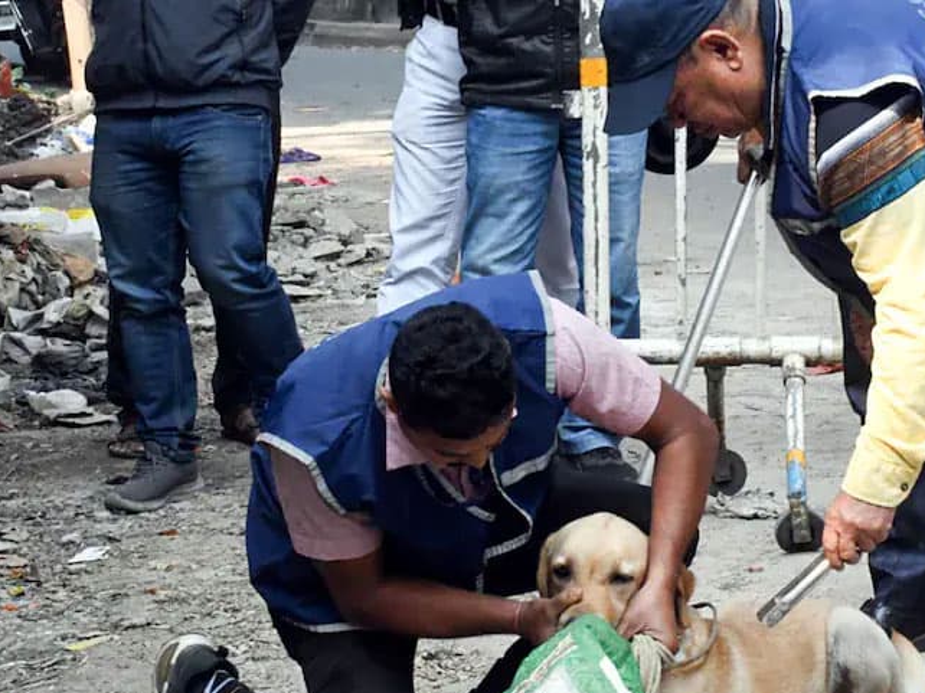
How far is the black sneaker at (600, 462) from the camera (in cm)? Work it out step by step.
Edges: (562, 455), (637, 471)
Real size across the line of sight: about 21.9 cm
Size in the image = sqrt((637 - 562)^2 + (471 - 455)^2) = 77 px
Focal length: about 4220 px
Depth = focal length * real size / size in the image = 4220 * 21.9 / 77 = 1200.2 cm
